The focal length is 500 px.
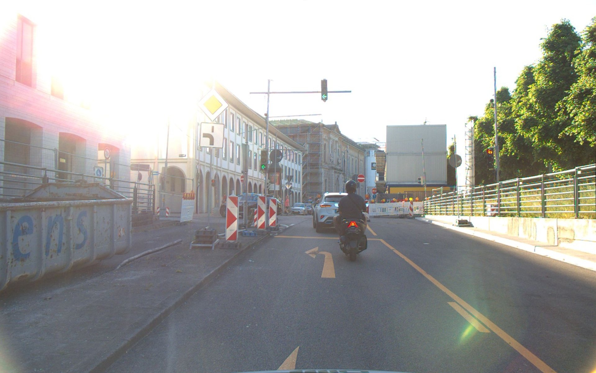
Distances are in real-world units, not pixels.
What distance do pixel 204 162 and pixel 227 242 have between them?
33.5 m

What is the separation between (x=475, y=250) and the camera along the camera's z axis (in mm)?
13703

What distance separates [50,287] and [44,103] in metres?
16.3

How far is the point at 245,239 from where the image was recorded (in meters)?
13.9

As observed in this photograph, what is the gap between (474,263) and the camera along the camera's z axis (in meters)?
10.9

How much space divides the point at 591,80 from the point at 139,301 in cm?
2238

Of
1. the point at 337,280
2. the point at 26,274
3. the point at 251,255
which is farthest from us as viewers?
the point at 251,255

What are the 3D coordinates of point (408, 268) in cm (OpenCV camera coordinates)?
(214, 163, 1011)

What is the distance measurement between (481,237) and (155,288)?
13.5 m

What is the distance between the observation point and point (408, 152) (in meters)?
51.4

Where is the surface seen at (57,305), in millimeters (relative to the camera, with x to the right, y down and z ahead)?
(-2903, 1379, 5941)

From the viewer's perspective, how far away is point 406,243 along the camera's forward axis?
49.0 feet

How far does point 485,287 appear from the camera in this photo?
26.7 feet

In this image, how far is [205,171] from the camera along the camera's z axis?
45.0 meters

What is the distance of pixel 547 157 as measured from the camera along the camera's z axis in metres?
30.0

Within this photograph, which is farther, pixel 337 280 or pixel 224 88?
pixel 224 88

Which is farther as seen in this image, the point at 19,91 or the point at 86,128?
the point at 86,128

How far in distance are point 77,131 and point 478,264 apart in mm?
20366

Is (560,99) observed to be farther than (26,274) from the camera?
Yes

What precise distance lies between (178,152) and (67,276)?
34.4 metres

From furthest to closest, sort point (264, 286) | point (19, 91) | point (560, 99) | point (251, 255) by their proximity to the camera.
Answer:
point (560, 99) → point (19, 91) → point (251, 255) → point (264, 286)

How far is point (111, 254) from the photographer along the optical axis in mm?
9185

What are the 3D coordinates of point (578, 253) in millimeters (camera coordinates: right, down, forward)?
(6481, 1566, 11783)
